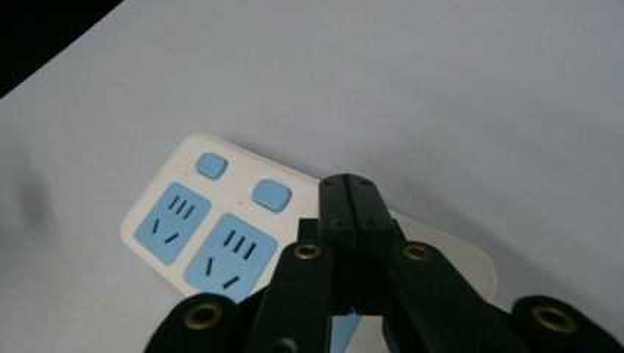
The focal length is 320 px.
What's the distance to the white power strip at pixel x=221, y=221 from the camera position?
0.145 m.
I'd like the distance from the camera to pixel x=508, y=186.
0.138 m.
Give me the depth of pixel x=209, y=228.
0.146 m.
